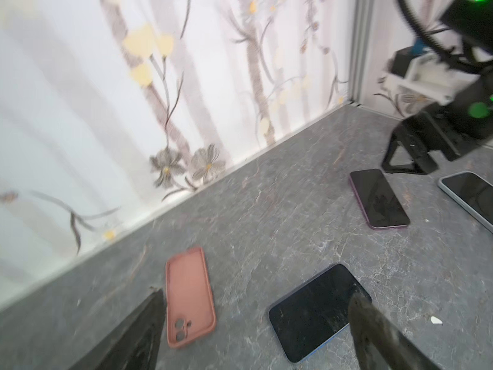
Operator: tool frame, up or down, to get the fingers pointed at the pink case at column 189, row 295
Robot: down
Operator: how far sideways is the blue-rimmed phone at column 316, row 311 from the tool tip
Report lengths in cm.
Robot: right by 9.0 centimetres
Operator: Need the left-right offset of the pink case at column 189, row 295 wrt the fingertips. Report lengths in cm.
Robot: left by 11.4 centimetres
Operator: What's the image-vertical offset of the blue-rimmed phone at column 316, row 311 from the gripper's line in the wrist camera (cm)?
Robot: down by 20.6 centimetres
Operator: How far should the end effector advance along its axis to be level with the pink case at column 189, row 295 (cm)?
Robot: 17.8 centimetres
